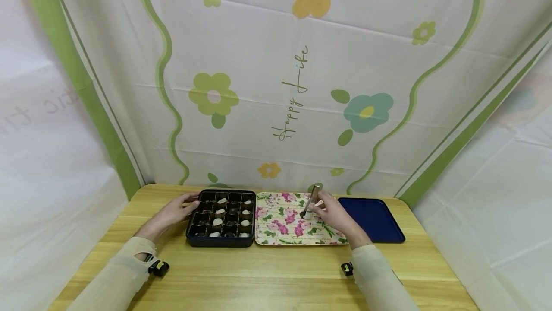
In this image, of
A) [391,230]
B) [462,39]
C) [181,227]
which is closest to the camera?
[462,39]

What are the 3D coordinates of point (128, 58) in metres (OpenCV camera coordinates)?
(-0.339, -0.247, 0.459)

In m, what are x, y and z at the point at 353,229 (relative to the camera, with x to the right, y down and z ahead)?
(0.193, 0.204, 0.502)

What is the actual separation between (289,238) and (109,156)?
1.855 feet

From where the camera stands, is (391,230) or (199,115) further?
(391,230)

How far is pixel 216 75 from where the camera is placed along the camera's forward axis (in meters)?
0.484

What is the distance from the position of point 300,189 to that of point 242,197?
0.734 ft

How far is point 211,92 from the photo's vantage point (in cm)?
51.1

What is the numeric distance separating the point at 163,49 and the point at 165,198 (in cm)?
50.3

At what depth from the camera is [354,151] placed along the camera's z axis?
644 mm

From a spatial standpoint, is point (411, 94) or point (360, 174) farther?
point (360, 174)

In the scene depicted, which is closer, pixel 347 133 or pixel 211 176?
pixel 347 133

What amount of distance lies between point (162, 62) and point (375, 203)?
840mm

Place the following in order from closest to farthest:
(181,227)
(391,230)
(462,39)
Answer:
(462,39)
(181,227)
(391,230)

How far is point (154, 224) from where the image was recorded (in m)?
0.471

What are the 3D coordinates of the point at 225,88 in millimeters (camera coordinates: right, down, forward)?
(-128, -188, 503)

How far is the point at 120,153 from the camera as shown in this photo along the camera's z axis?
1.914 feet

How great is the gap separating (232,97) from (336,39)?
281mm

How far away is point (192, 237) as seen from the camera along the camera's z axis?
54.2 cm

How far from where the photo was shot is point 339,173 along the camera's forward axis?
0.715m

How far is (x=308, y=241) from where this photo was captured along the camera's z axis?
23.86 inches

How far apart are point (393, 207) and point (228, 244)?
1.987 feet

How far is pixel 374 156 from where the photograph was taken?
65.9 cm
